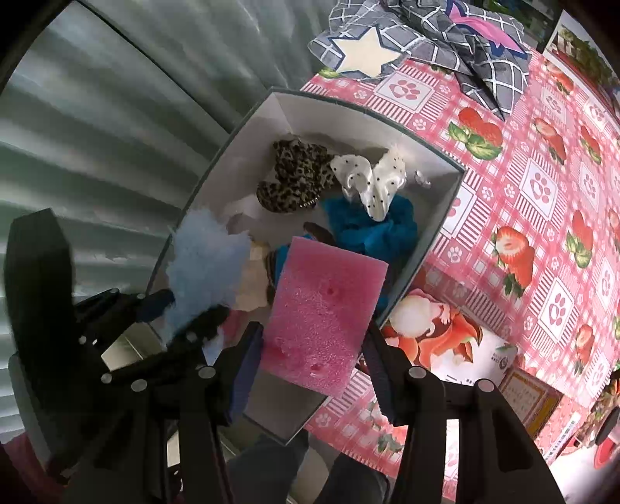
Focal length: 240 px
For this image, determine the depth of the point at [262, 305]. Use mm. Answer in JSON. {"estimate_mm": 256}
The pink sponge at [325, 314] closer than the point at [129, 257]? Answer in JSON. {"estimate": true}
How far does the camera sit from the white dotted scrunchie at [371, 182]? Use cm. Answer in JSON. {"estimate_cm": 18.3}
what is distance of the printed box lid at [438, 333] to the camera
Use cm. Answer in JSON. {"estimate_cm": 18.0}
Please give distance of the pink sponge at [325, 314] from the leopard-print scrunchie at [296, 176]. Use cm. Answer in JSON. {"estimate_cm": 17.8}
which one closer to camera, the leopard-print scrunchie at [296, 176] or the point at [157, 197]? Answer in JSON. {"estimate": "leopard-print scrunchie at [296, 176]"}
